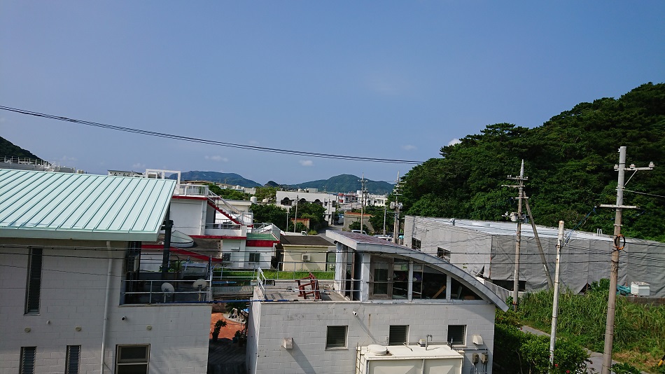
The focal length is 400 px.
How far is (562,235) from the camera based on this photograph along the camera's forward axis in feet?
39.9

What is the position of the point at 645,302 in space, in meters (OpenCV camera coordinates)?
(16.09, 5.95, 20.61)

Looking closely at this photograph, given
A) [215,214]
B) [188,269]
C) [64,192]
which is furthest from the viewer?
[215,214]

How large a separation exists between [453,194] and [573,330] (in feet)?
88.1

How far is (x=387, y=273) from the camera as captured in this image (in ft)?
36.4

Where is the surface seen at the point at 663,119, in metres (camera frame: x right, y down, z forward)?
(27.92, -5.70, 33.88)

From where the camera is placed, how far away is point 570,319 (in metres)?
17.4

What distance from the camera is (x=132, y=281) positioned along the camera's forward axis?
379 inches

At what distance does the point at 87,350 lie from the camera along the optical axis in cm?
870

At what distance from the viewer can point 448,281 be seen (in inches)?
441

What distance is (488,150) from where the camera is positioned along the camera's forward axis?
4109 cm

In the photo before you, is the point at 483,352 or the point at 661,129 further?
the point at 661,129

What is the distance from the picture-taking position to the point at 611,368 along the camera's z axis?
11.1m

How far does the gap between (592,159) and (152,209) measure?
36.6 meters

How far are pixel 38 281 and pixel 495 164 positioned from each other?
120 feet

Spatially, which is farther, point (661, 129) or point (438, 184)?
point (438, 184)

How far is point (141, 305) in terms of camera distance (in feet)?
29.4

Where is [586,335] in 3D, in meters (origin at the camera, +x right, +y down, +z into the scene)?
(10.40, 6.10, 16.45)

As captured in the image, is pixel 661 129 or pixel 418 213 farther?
pixel 418 213

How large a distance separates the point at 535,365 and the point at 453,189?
1278 inches

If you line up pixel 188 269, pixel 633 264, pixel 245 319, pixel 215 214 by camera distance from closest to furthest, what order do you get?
pixel 188 269 → pixel 245 319 → pixel 633 264 → pixel 215 214

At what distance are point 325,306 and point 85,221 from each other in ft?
19.4

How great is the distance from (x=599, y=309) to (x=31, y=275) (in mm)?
20424
